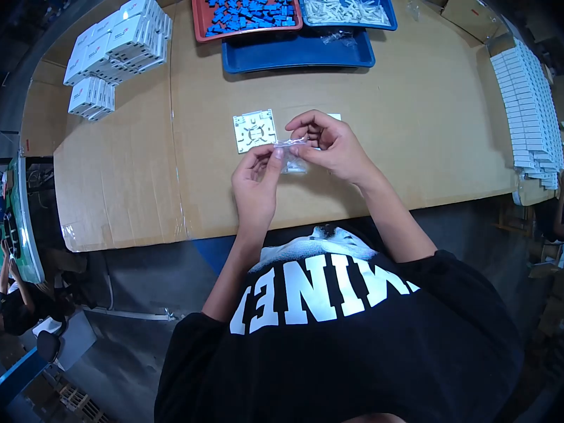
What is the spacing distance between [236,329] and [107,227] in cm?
52.7

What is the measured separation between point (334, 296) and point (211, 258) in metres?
0.425

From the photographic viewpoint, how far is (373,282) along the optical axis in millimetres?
245

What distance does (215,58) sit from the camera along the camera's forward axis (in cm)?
43.1

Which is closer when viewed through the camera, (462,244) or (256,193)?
(256,193)

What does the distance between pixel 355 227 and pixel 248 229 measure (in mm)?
278

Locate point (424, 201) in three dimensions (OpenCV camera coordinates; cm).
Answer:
(36.9, -2.8, 47.6)

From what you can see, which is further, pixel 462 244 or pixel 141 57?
pixel 462 244

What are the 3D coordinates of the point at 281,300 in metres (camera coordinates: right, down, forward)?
(0.000, 0.105, 0.240)

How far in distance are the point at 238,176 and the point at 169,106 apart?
32.9 centimetres

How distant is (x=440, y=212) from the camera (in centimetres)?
136.5

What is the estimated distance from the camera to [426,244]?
0.331 metres

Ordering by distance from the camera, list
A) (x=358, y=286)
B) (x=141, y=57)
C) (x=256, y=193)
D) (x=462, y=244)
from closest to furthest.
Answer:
1. (x=358, y=286)
2. (x=256, y=193)
3. (x=141, y=57)
4. (x=462, y=244)

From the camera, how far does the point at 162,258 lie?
4.123ft

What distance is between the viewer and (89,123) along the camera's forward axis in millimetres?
441

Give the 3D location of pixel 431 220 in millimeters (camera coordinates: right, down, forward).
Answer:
(1186, 63, 1422)

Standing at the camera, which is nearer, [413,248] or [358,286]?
[358,286]

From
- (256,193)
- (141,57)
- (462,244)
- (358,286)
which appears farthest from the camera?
(462,244)

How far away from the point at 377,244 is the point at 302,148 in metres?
0.268

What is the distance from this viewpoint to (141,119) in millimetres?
451

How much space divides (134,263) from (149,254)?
0.175m

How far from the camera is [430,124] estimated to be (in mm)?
458

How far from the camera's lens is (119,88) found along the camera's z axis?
0.426 meters
